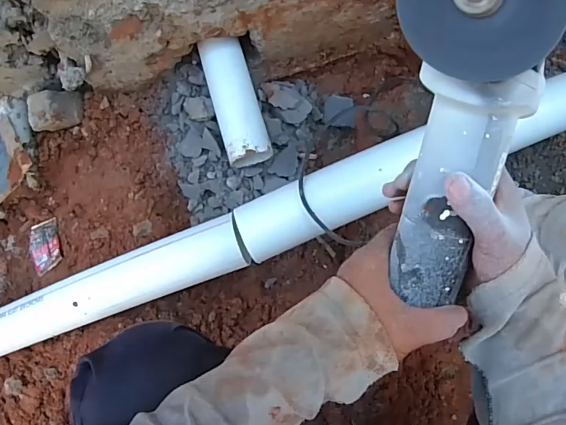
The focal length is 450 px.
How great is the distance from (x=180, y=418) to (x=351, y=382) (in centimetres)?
11.4

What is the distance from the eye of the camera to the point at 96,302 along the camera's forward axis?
69.7cm

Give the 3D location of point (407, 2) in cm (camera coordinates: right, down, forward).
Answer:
(7.0, -12.7, 24.0)

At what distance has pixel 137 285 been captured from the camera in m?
0.70

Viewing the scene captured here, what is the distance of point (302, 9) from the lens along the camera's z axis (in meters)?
0.80

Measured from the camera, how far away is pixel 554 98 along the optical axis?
1.978 ft

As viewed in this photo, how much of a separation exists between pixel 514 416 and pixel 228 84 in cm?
78.0

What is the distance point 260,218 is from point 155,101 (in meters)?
0.49

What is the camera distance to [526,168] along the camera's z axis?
0.67 metres

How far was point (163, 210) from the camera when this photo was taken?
89.3cm

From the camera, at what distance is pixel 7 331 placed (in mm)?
719

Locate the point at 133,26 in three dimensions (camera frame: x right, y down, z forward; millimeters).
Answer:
(-279, -342, 740)

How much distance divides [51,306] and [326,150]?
646 millimetres

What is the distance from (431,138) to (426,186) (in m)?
0.03

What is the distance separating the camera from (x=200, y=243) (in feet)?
2.28

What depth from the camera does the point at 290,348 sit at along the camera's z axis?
0.904ft

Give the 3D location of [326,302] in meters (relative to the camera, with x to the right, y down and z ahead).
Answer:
(0.029, 0.060, 0.296)
